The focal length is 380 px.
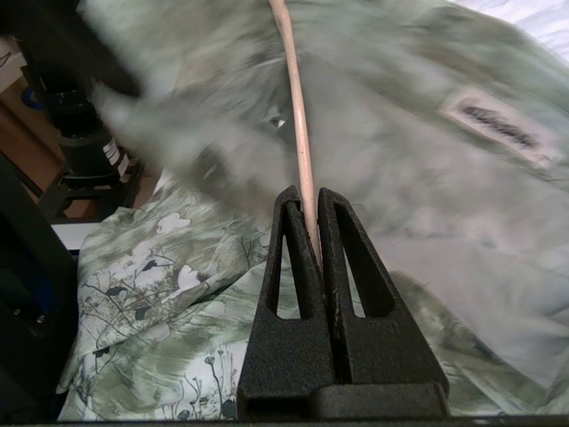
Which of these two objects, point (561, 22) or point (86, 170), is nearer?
point (561, 22)

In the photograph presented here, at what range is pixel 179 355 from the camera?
0.304 metres

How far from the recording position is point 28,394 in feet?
1.155

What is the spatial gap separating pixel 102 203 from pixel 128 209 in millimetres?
54

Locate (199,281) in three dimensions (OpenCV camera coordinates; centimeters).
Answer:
(-7.8, 6.2, 34.7)

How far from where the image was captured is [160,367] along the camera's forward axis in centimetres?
30.2

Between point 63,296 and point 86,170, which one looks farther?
point 86,170

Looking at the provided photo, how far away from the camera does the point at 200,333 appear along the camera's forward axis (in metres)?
0.307

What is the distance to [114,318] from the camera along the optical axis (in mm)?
356

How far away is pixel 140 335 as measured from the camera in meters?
0.335

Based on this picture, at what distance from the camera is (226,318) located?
1.001 ft

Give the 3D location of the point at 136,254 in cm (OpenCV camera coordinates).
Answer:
(-16.8, 4.7, 43.2)

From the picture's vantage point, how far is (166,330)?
32.3 centimetres

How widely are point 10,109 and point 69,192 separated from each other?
88.0 centimetres

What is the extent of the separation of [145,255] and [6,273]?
141 mm

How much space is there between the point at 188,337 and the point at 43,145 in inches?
52.72

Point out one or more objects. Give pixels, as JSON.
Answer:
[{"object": "cream hanger", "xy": [297, 125]}, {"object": "green shirt", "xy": [437, 208]}]

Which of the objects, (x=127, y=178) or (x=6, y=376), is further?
(x=127, y=178)
